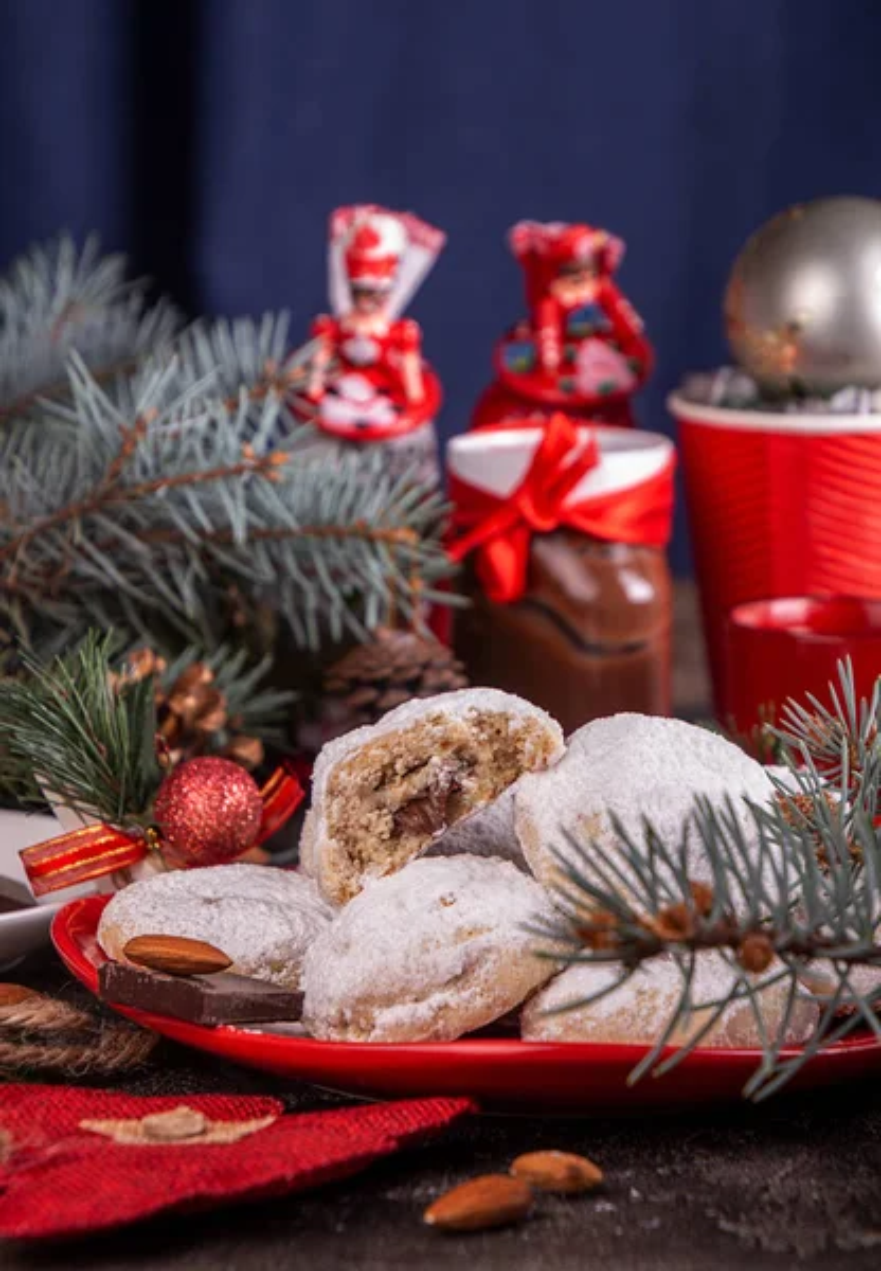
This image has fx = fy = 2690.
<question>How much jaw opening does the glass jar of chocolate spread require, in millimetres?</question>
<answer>Around 63 millimetres</answer>
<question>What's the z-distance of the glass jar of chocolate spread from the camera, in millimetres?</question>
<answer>Around 820 millimetres</answer>
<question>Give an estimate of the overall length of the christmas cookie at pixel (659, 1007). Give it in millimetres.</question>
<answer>Around 62 millimetres</answer>
